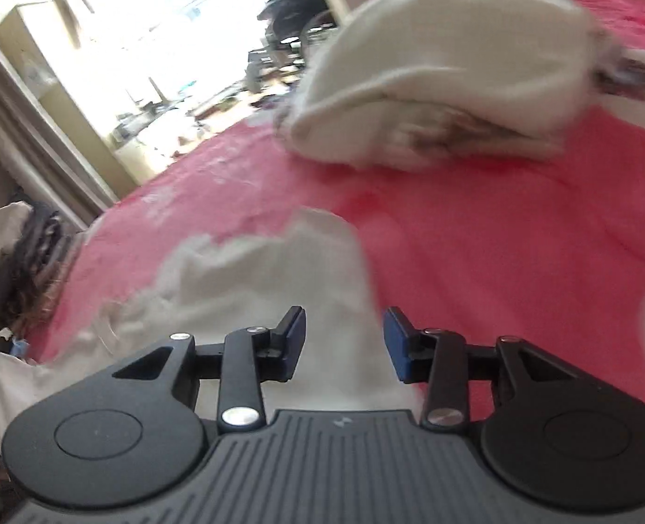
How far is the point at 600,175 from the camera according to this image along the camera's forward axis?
0.19m

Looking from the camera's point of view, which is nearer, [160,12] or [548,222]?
[548,222]

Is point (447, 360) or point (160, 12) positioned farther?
point (160, 12)

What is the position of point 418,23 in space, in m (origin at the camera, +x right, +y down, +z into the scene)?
(0.094, -0.237, 0.280)

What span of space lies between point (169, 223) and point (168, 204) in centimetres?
7.2

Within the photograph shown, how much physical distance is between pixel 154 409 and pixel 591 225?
9.37 inches

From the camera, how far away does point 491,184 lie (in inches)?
9.34

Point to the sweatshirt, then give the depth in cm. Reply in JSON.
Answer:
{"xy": [253, 274], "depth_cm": 30.4}

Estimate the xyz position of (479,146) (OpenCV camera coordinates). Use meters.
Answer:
(0.128, -0.093, 0.252)

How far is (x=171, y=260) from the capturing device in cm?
39.9

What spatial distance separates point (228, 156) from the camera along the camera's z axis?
534 millimetres

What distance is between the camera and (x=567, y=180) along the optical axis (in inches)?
7.92

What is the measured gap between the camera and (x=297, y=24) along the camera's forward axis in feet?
5.27

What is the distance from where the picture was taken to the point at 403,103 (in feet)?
0.88

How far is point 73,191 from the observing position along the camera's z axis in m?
1.44

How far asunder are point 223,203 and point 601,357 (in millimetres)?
422

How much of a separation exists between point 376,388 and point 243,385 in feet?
0.42

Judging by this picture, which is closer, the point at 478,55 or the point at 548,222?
the point at 548,222
